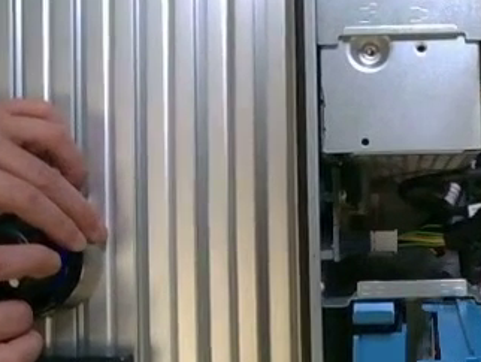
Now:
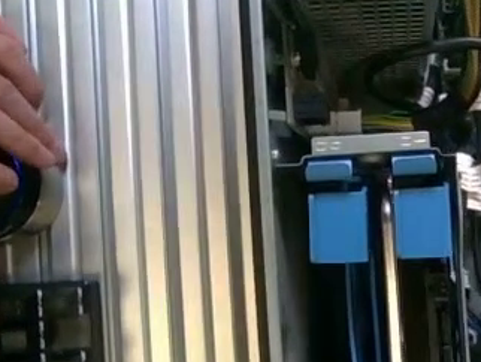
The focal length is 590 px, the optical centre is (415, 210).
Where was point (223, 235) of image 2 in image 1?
[253, 314]
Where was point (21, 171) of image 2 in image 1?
[65, 256]
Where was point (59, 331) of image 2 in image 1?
out of view
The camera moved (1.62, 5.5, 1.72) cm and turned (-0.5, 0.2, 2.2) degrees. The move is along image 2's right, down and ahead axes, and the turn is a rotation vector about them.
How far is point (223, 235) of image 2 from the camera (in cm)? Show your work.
In image 1: (253, 314)
Lens distortion: small
Corrected for the turn = (253, 314) rotated by (0.5, -0.2, -2.2) degrees = (255, 315)
Shift in y = 315 - 235 = 80 px
Pixels from centre = 315 - 210 = 105 px
Depth = (focal length × move down - pixels from centre × move ahead) / shift = (590 × 5.5 - 105 × 1.72) / 80 = (3245 - 180.6) / 80 = 3064.4 / 80 = 38.3 cm
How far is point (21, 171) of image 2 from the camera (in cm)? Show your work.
In image 1: (65, 256)
Lens distortion: too large to triangulate
Estimated depth ≈ 34.8 cm
